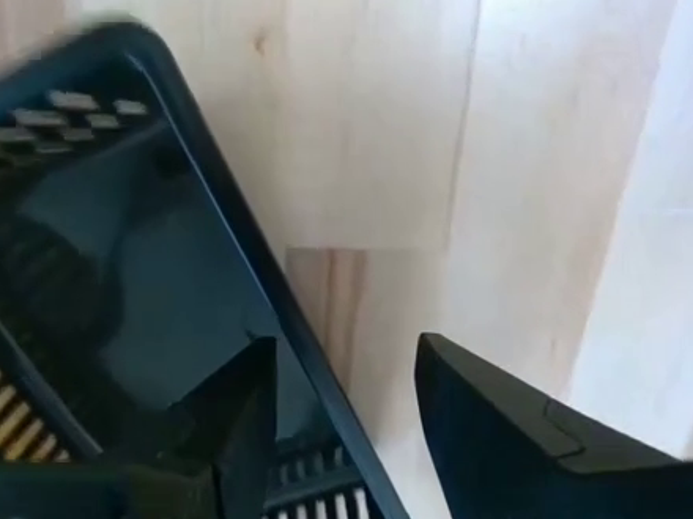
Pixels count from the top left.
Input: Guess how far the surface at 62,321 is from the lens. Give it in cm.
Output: about 14.2 cm
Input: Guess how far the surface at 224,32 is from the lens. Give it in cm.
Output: about 11.7 cm
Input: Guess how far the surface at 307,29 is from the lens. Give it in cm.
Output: about 11.8 cm
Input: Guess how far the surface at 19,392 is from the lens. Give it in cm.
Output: about 14.5 cm
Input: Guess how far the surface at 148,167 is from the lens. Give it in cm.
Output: about 12.6 cm
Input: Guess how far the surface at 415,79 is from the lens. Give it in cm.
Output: about 12.4 cm
